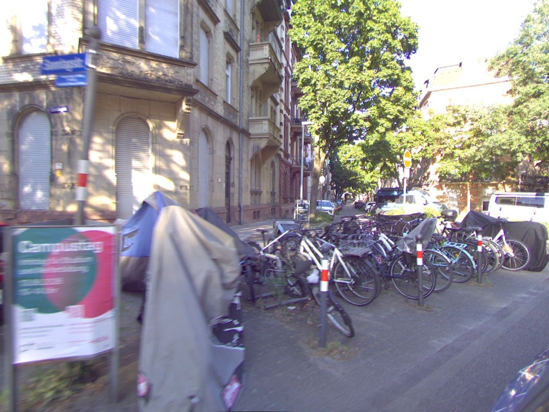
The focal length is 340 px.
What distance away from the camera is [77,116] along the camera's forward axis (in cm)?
943

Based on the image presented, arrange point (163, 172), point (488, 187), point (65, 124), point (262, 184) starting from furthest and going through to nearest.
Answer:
point (488, 187) > point (262, 184) > point (163, 172) > point (65, 124)

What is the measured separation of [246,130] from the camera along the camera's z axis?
16.8 meters

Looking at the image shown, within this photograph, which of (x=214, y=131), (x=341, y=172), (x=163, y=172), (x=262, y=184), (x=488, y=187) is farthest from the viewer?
(x=341, y=172)

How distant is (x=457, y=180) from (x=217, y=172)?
34379 millimetres

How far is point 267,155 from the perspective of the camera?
20625mm

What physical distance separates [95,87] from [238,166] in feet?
45.6

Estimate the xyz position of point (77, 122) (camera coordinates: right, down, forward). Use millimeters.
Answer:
(-5668, -2304, 9448)

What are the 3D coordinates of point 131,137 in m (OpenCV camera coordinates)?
(-4.56, -2.10, 10.64)

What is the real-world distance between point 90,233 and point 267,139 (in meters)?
15.7

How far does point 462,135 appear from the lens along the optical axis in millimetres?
33805

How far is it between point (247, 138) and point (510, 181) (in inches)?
1325

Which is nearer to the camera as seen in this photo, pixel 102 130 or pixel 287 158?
pixel 102 130

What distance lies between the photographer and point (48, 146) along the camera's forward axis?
385 inches

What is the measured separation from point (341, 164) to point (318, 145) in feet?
181

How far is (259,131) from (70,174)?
32.7 feet

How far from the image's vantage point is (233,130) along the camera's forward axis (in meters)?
15.7

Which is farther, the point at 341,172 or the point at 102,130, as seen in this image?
the point at 341,172

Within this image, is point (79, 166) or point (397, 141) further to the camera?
point (397, 141)

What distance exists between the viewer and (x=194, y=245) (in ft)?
16.2

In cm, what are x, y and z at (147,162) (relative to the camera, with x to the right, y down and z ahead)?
(-417, -137, 1093)

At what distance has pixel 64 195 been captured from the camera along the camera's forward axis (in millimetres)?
9454

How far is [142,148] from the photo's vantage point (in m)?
10.8
